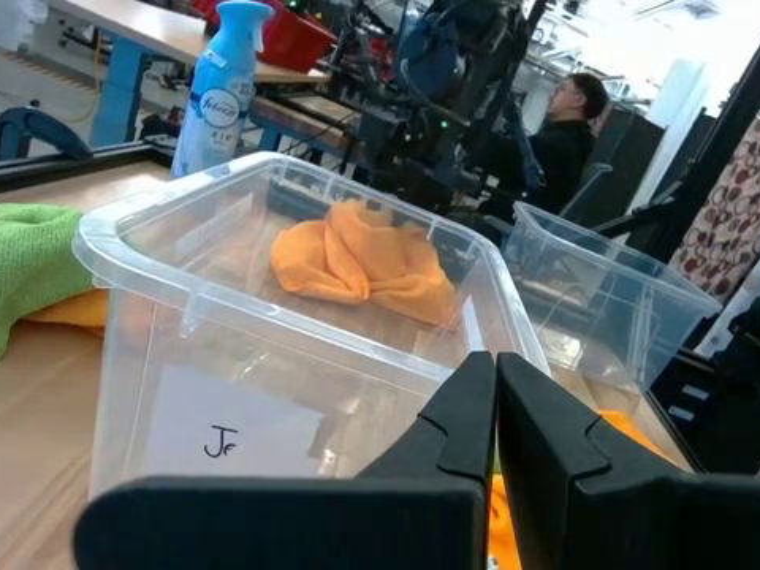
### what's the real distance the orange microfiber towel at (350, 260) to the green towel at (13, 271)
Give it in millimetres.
Around 199 millimetres.

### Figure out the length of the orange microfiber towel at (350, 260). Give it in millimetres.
Around 128 millimetres.

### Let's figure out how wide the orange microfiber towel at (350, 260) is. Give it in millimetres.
Around 75 millimetres.

